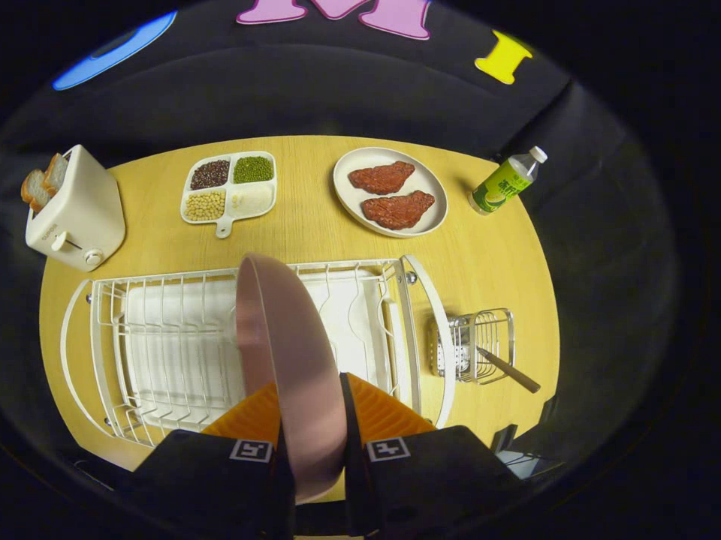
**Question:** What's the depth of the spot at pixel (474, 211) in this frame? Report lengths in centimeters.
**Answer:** 45.9 cm

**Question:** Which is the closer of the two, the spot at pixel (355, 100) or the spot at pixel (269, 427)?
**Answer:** the spot at pixel (269, 427)

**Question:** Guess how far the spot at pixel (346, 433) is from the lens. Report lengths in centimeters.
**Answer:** 7.5 cm

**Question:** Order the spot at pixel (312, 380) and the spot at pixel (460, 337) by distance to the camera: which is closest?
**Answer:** the spot at pixel (312, 380)

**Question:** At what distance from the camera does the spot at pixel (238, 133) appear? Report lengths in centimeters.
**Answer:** 40.6 cm

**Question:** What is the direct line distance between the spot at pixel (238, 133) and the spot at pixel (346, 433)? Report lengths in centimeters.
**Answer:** 58.8 cm

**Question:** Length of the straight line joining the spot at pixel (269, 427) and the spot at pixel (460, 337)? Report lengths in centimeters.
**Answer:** 27.2 cm

